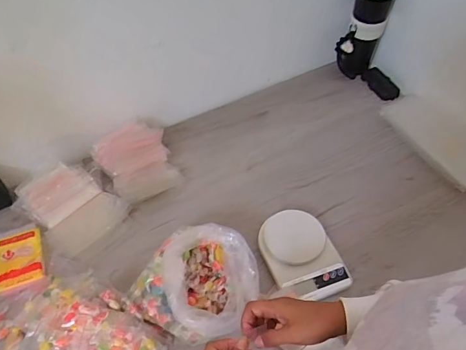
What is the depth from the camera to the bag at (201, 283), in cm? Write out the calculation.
Opposite edges: (233, 229), (171, 334)
Actual size parallel to the image plane ~ 20.4 cm
Size in the image = sqrt((233 - 171)**2 + (334 - 229)**2) = 122 px
Focal length ~ 410 px
Distance from the camera = focal length * actual size / size in the image = 410 * 20.4 / 122 = 68.6 cm
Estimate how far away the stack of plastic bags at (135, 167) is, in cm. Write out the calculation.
Opposite edges: (120, 128), (152, 196)
Actual size parallel to the image plane ~ 15.5 cm
Size in the image = sqrt((152 - 120)**2 + (196 - 128)**2) = 75 px
Distance from the camera = focal length * actual size / size in the image = 410 * 15.5 / 75 = 84.7 cm
